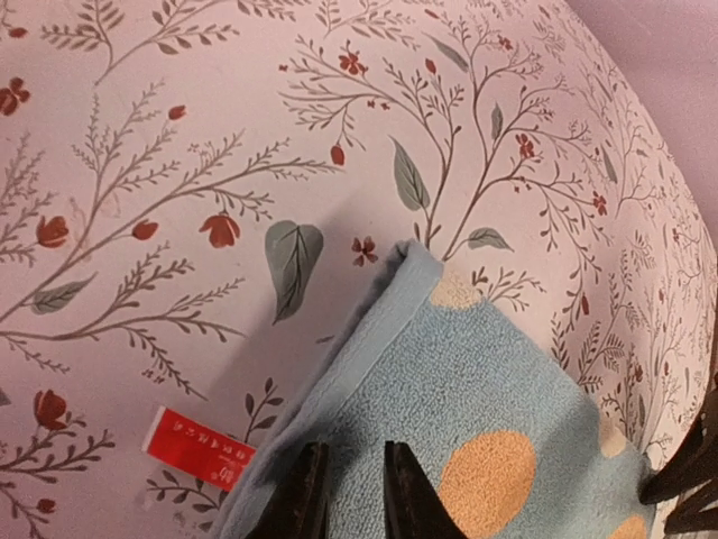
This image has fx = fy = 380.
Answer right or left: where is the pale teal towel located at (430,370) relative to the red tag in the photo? Right.
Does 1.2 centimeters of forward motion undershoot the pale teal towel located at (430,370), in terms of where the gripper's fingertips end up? Yep.
